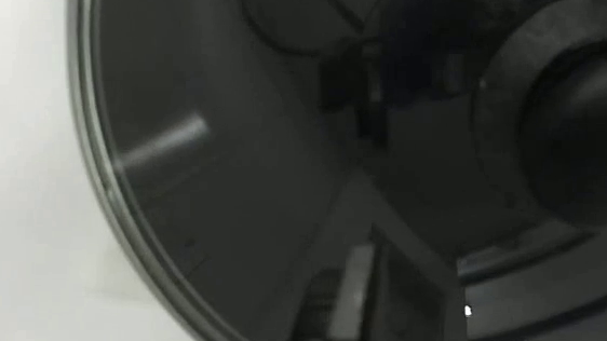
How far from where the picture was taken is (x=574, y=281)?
30.4 centimetres

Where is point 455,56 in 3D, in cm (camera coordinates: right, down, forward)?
(5.9, -4.5, 30.7)

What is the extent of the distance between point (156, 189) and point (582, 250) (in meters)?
0.170

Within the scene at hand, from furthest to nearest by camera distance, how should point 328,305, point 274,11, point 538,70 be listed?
point 274,11
point 538,70
point 328,305

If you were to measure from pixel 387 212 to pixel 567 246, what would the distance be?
3.02 inches

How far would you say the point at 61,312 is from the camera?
361 mm

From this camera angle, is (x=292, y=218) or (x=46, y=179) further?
(x=46, y=179)

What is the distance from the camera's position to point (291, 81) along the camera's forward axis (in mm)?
309

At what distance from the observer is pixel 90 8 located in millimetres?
224

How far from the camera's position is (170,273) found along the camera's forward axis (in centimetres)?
24.3

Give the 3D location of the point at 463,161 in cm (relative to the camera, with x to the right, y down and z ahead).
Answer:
(6.6, -0.4, 32.3)

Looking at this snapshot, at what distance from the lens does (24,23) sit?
0.315 meters

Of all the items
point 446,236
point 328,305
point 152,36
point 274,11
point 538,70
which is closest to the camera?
point 328,305

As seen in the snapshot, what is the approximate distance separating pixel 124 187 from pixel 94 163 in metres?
0.011

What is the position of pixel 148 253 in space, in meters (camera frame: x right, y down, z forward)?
(-0.043, 0.024, 0.240)

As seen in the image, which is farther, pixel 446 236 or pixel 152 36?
pixel 446 236

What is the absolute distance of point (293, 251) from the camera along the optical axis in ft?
0.990

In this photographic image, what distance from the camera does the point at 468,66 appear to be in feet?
1.012

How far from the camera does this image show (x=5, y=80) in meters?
0.324

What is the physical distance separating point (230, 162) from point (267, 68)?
0.127 feet

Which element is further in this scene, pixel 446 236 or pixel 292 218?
pixel 446 236

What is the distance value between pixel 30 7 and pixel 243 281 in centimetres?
13.1

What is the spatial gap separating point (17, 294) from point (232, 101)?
13.3cm
